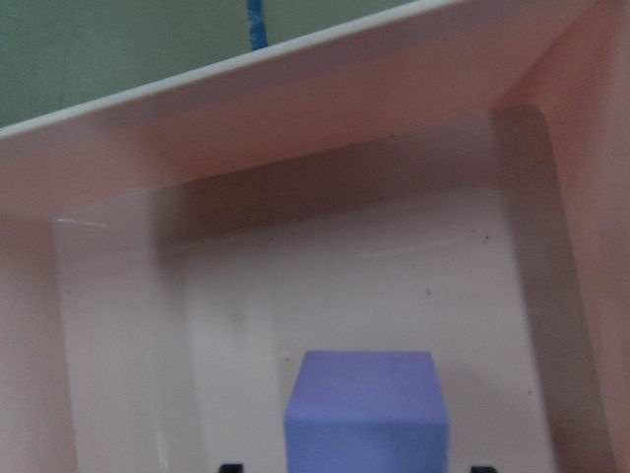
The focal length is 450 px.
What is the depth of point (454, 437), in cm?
22.6
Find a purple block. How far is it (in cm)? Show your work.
Location: (379, 421)
Opposite edges: (285, 412), (446, 412)
Size in pixels = 446 − 285 = 161 px
Real size ≈ 5.8 cm
Depth = focal length × real size ÷ size in pixels = 450 × 5.8 ÷ 161 = 16.2 cm
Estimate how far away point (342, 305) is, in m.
0.245
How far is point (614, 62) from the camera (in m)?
0.145
